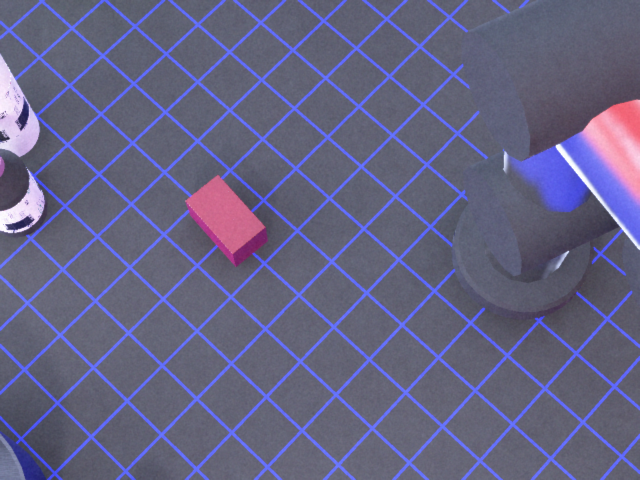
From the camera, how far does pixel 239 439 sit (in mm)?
1103

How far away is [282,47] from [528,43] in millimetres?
460

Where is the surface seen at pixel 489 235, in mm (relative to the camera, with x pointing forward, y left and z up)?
(1016, -142, 4)

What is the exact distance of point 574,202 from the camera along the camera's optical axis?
3.095 feet

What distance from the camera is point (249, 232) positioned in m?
1.120

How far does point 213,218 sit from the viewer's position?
112.4 centimetres

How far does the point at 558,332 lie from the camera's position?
44.56 inches

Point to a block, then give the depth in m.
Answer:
(227, 220), 1.124 m

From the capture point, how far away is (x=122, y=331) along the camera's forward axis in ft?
3.725

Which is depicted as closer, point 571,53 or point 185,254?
point 571,53

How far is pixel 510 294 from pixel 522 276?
22mm

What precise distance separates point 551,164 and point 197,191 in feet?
1.223

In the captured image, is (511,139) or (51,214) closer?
(511,139)

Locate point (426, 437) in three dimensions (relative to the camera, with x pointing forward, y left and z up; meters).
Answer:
(1.103, -0.097, -0.180)

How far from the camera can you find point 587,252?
3.672 feet

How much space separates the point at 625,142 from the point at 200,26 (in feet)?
1.766

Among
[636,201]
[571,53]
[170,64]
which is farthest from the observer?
[170,64]

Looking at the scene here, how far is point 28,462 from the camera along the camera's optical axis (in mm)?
1039
